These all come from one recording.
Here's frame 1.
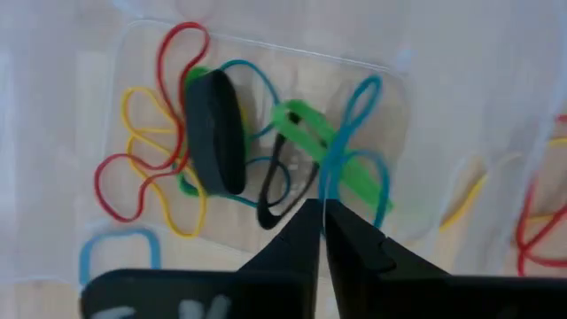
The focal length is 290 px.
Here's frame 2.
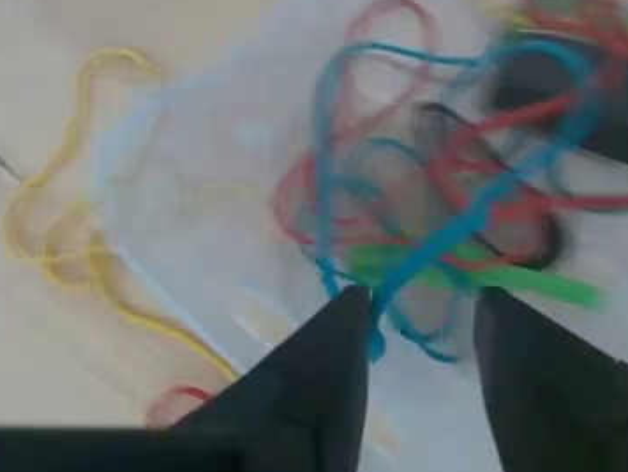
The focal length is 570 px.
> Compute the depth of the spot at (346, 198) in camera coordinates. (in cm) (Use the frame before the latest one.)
15.1 cm
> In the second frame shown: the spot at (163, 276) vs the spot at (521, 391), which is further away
the spot at (163, 276)
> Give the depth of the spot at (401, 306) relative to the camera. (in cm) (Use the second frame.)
19.0 cm
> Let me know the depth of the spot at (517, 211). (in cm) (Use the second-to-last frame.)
13.7 cm
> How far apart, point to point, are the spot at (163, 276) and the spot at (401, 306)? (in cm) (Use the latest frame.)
8.4 cm
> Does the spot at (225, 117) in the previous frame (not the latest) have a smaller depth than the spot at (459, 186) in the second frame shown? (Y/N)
Y
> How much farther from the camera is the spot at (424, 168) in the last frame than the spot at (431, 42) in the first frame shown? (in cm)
4.6 cm
